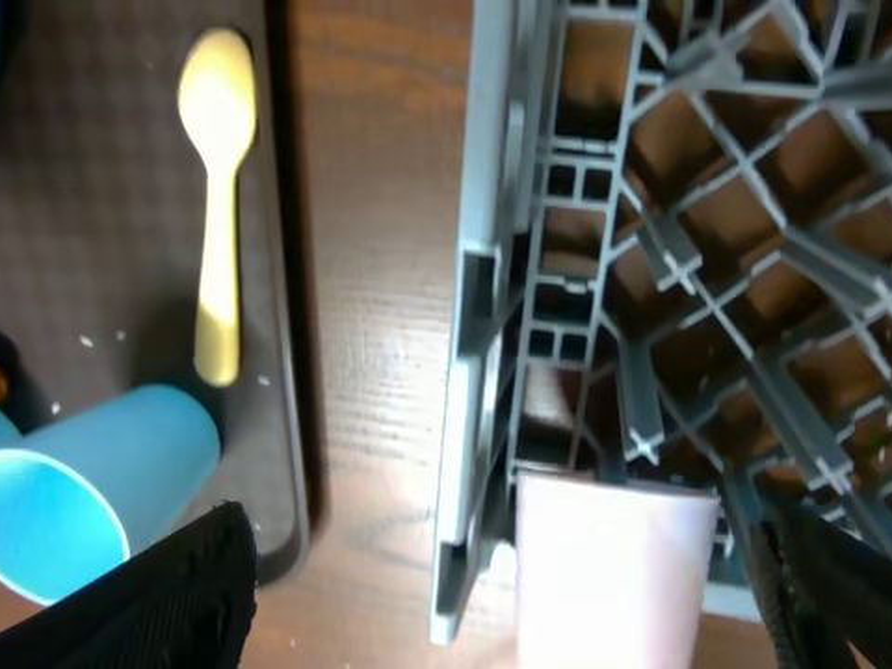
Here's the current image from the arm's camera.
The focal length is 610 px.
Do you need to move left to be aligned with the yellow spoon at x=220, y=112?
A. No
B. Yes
B. Yes
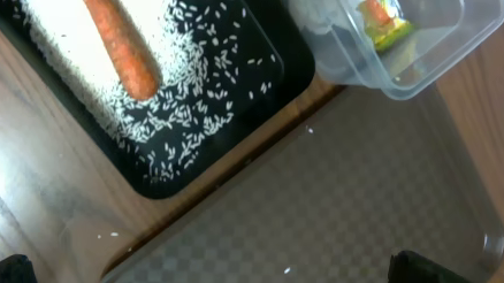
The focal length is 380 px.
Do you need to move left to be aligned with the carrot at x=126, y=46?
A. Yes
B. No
A. Yes
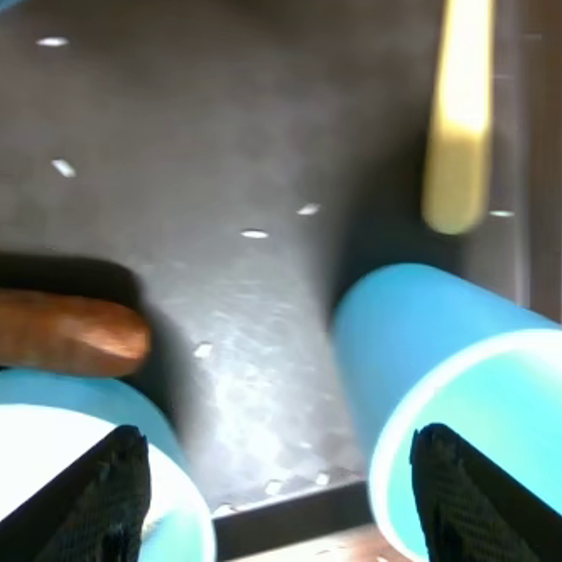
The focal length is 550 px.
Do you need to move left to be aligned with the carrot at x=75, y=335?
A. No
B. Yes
B. Yes
